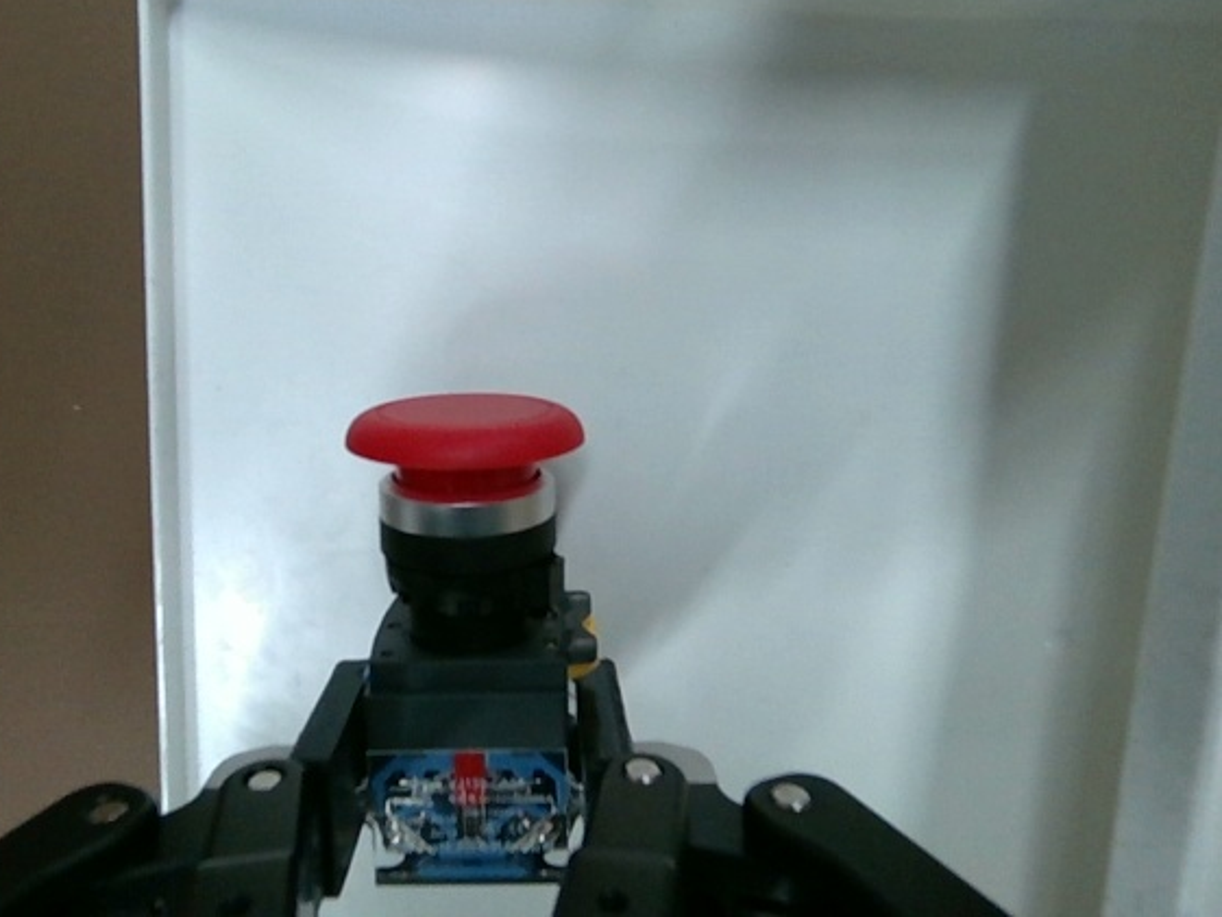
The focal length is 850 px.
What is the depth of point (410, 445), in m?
0.14
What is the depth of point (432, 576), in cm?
13.7
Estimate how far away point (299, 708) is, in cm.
18.7
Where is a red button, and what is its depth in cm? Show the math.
Position in the image: (460, 447)
Opposite edges: (349, 447), (576, 447)
Size in the image = 576 - 349 = 227 px
Physical size ≈ 3.8 cm
Depth = focal length × physical size / size in the image = 850 × 3.8 / 227 = 14.2 cm
